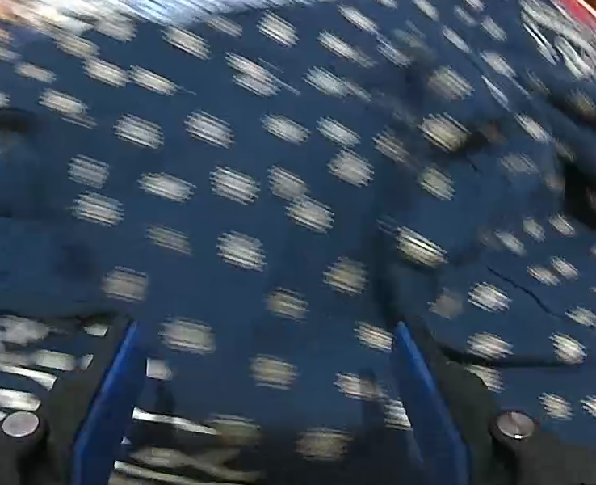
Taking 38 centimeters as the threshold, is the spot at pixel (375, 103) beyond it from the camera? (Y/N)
N

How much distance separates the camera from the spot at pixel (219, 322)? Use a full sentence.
The distance between the lens and the spot at pixel (219, 322) is 16.1 centimeters.

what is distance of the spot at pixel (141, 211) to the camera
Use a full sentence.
The spot at pixel (141, 211) lies at roughly 17.4 centimeters from the camera.

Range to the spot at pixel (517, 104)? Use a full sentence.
The z-distance from the camera to the spot at pixel (517, 104) is 20.8 centimeters.

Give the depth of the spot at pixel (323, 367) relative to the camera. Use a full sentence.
The z-distance from the camera to the spot at pixel (323, 367) is 15.8 centimeters.

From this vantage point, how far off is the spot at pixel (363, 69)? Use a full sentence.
The distance from the camera to the spot at pixel (363, 69) comes out to 21.4 centimeters.

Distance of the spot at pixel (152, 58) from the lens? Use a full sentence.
The range from the camera to the spot at pixel (152, 58) is 19.8 centimeters.

